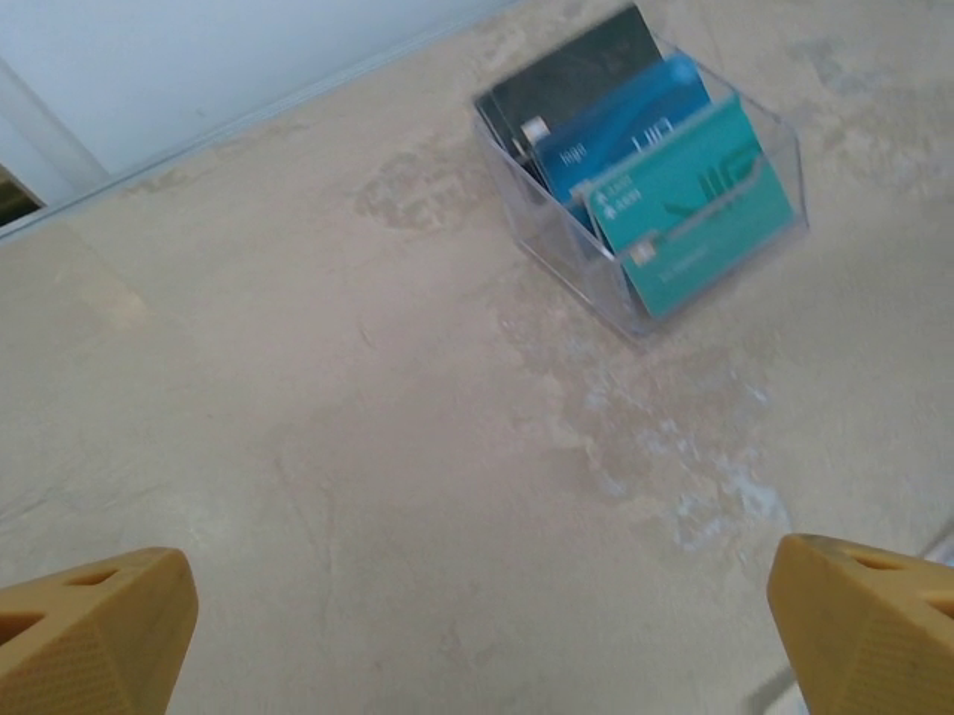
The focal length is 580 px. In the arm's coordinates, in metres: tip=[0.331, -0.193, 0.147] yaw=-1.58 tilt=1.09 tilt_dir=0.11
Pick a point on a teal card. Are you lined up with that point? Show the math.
Teal card: pixel (701, 200)
Spot straight below the gripper: (557, 673)
Offset right in the picture ~ 0.080 m
Offset up in the picture ~ 0.176 m
Picture right, in the arm's axes = (cos(yaw), sin(yaw)) = (cos(-1.58), sin(-1.58)) = (-0.009, -1.000)
Picture up, in the arm's axes = (-sin(yaw), cos(yaw)) = (1.000, -0.009)
Move = offset right * picture right + offset up * picture up = 0.080 * (-0.009, -1.000) + 0.176 * (1.000, -0.009) = (0.175, -0.082) m
Goal = tip + move = (0.331, -0.193) + (0.175, -0.082) = (0.506, -0.275) m
Length of the move = sqrt(0.175**2 + (-0.082)**2) = 0.193 m
Lined up (within 0.02 m)? 0.193 >= 0.02, so no
